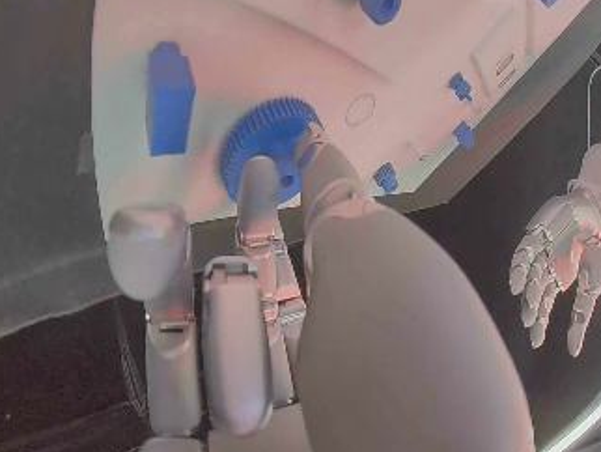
true length of the blue block @ 170,83 (cm) = 3
the blue block @ 170,83 distance from viewpoint (cm) = 6
